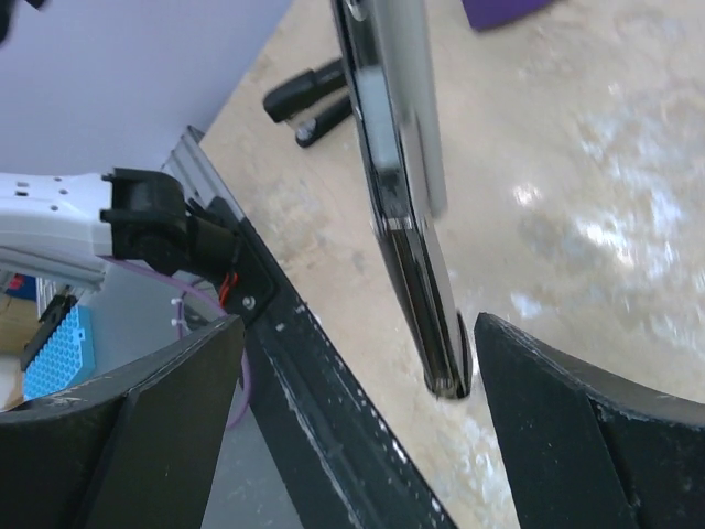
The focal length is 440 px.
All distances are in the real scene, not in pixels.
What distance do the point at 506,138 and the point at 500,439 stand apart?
281 millimetres

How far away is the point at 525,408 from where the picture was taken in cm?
10.4

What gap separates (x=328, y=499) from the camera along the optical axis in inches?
13.58

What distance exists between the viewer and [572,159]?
0.308 m

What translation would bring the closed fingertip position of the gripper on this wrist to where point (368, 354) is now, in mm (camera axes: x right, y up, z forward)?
(8, -53, 220)

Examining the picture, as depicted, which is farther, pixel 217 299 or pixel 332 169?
pixel 217 299

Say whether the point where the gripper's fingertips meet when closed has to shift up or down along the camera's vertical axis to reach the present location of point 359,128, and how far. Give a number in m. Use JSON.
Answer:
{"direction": "up", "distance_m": 0.073}

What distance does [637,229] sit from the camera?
27.0 centimetres

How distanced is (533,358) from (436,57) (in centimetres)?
38.8

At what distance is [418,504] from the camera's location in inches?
12.01

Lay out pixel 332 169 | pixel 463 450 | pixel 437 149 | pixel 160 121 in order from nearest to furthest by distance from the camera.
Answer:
1. pixel 437 149
2. pixel 463 450
3. pixel 332 169
4. pixel 160 121

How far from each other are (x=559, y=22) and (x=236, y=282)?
0.395m

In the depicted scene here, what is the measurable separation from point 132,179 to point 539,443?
0.421 meters

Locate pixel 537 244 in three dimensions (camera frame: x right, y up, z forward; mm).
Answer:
(125, 19, 307)

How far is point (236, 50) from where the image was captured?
64.8 cm

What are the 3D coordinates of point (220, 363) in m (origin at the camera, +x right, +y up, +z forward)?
(-0.041, -0.027, 0.128)

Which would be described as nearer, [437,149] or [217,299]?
[437,149]

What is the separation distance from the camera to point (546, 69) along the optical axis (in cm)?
33.9

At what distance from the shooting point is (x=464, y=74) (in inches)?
15.28

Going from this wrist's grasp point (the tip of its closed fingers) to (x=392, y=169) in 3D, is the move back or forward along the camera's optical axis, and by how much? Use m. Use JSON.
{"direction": "forward", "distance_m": 0.020}

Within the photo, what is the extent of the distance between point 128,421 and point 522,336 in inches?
3.70

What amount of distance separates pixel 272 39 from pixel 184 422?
0.643 metres

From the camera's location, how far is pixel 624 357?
256 mm

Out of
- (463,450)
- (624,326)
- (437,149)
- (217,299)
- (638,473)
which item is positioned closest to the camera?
(638,473)

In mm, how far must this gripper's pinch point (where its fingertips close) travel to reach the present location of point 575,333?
189

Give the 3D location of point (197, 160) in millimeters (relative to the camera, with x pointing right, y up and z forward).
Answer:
(-245, 166, 646)
